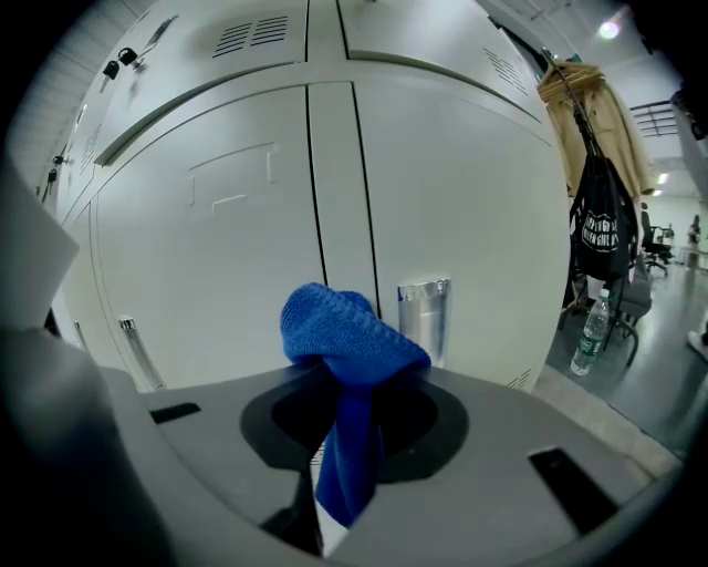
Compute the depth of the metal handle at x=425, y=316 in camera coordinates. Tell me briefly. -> Roughly 4.5 inches.
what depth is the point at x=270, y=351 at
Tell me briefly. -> 4.1 inches from the camera.
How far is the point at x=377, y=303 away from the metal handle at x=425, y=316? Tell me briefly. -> Somewhere around 1.5 inches.
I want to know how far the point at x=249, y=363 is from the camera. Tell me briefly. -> 4.1 inches.
